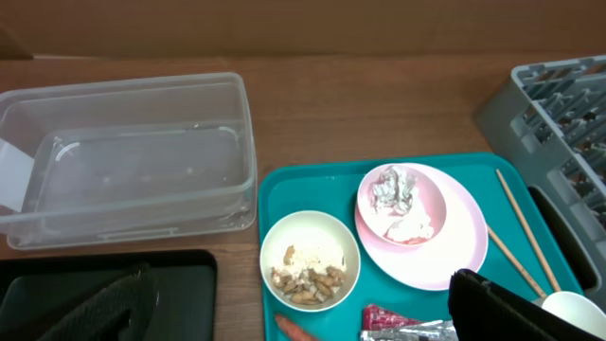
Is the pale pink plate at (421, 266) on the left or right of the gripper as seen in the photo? right
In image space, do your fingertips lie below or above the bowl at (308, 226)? below
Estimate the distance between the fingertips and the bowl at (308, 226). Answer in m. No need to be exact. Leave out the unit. 0.31
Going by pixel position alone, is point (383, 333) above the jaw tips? no
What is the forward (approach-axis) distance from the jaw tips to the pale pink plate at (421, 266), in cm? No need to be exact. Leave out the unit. 24
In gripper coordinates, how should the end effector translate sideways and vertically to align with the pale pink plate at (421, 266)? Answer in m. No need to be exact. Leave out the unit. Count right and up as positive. [0.16, -0.22]
